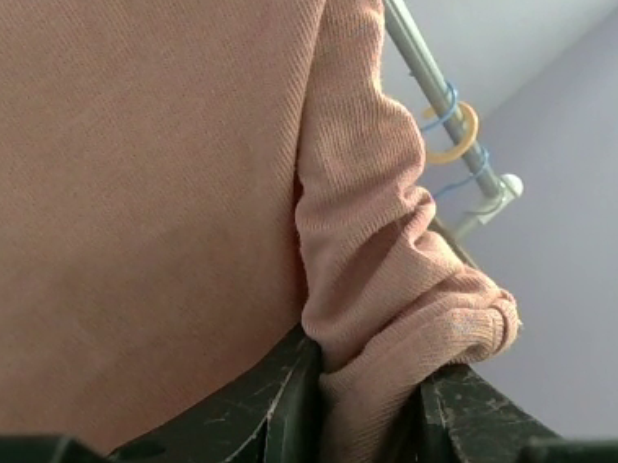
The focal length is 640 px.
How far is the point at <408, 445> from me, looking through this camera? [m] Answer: roughly 0.109m
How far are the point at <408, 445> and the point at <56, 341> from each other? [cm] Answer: roughly 8.0cm
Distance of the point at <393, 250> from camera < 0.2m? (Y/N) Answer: Y
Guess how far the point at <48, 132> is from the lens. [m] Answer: roughly 0.130m
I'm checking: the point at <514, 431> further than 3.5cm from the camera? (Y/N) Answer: Y
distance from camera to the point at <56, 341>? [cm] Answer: roughly 14.4cm
